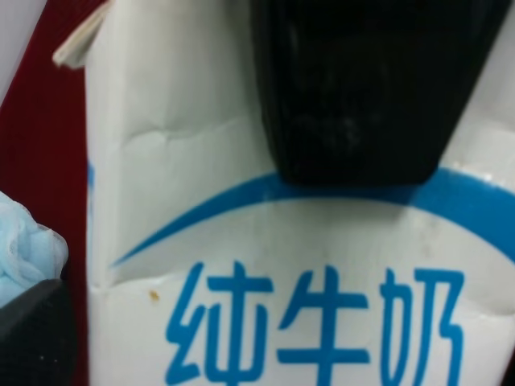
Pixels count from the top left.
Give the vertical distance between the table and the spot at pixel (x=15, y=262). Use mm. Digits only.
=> 61
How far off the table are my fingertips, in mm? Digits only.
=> 232
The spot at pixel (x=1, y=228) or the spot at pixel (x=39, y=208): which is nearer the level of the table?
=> spot at pixel (x=39, y=208)
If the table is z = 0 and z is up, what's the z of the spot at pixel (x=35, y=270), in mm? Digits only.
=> 47
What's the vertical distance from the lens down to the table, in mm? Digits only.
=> 350
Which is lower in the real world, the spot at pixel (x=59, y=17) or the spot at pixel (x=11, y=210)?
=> spot at pixel (x=59, y=17)
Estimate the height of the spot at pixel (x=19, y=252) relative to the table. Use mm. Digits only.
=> 57
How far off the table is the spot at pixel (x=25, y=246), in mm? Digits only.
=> 52
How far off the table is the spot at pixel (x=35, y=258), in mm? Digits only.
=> 46
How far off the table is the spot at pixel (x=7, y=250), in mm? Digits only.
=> 66
